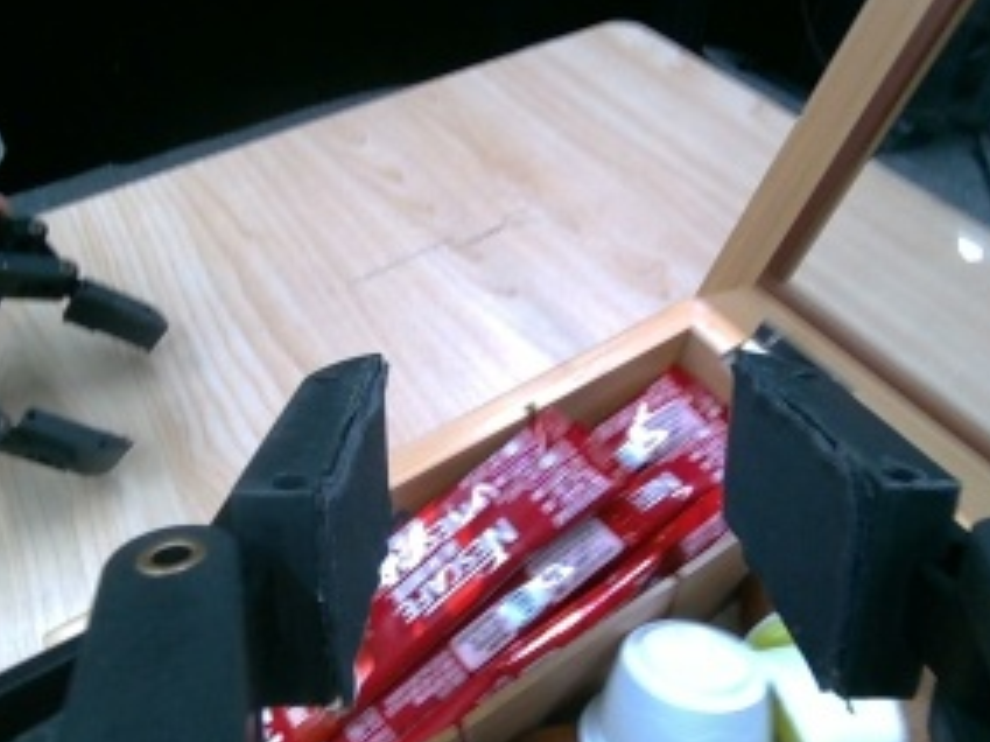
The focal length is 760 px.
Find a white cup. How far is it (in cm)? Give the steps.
Location: (683, 701)
Edge pixels: (596, 698), (771, 698)
Size in pixels = 771 − 596 = 175 px
Physical size ≈ 4.4 cm
Depth = focal length × physical size / size in pixels = 760 × 4.4 / 175 = 19.1 cm
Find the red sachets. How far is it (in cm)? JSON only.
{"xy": [543, 551], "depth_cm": 21.6}
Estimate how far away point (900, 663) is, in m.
0.072
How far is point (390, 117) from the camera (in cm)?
49.3
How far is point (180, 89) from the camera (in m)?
1.113
